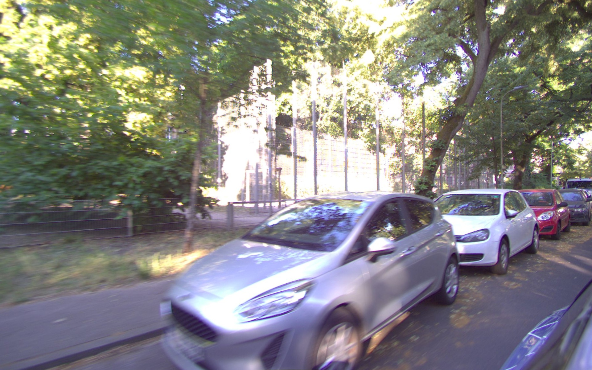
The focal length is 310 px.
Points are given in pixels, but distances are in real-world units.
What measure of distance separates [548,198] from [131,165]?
40.6 ft

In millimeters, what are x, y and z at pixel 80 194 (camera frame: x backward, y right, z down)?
(-7559, -5214, 311)

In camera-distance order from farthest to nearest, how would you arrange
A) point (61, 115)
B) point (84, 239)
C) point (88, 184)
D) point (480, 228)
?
point (88, 184), point (61, 115), point (84, 239), point (480, 228)

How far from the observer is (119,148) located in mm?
8142

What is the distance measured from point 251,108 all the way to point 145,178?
12.0ft

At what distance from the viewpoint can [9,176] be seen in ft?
23.2

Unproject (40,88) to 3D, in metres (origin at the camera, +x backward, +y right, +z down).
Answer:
(-7.48, -6.15, -2.20)

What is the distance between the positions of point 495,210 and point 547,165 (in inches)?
1827

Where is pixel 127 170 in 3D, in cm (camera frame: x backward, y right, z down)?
(-731, -392, -25)

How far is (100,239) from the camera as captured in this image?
661cm

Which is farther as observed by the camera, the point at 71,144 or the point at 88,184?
the point at 88,184

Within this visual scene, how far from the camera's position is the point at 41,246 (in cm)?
588

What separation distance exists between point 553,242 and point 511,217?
3.75 meters

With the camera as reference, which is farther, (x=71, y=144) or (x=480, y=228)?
(x=71, y=144)

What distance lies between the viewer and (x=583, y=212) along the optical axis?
12.0 metres

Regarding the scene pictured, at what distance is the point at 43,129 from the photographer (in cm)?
666

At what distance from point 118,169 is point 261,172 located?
253 inches

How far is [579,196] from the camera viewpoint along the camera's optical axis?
12793 mm

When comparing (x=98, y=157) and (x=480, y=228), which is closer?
(x=480, y=228)

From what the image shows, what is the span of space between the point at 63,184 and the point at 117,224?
1.56 metres

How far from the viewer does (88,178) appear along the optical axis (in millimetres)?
8209

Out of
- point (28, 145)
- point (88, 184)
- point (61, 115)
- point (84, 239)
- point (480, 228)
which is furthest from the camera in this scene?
point (88, 184)

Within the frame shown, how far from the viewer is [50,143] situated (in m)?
7.41
